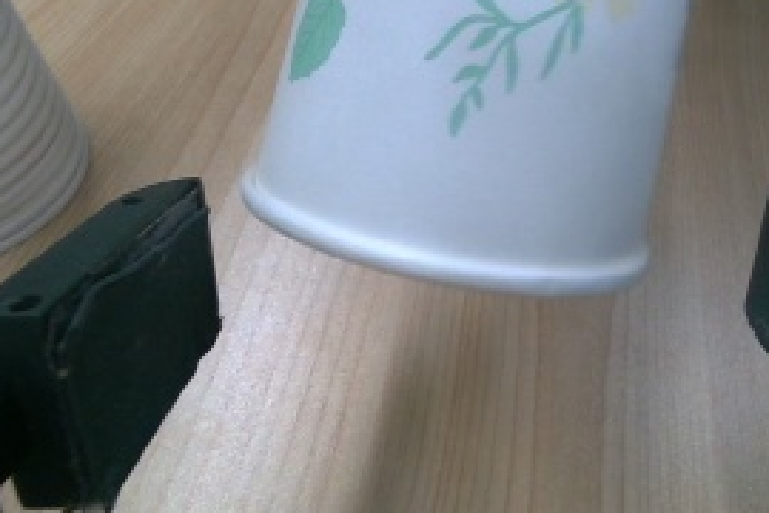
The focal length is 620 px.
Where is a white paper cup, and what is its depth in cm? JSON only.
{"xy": [491, 89], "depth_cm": 8.4}
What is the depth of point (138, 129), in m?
0.209
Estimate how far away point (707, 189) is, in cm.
21.0
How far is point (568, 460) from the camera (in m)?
0.156
